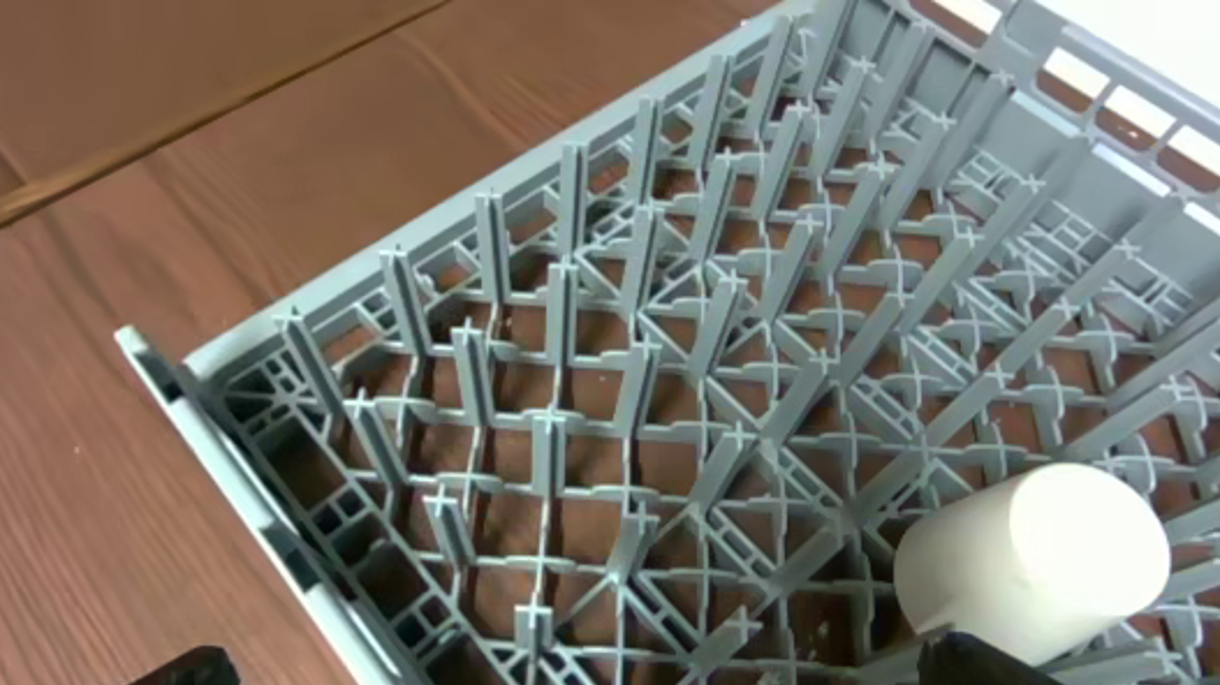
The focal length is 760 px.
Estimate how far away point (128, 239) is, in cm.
44.7
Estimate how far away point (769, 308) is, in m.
0.413
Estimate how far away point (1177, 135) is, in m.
0.416
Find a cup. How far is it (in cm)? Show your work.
Location: (1031, 563)
Endpoints: (912, 626), (1150, 507)
Size in pixels = sqrt((1150 - 912)^2 + (626 - 507)^2) = 266 px
Physical size: about 10.0 cm
Distance from the camera = focal length * physical size / size in pixels = 760 * 10.0 / 266 = 28.6 cm
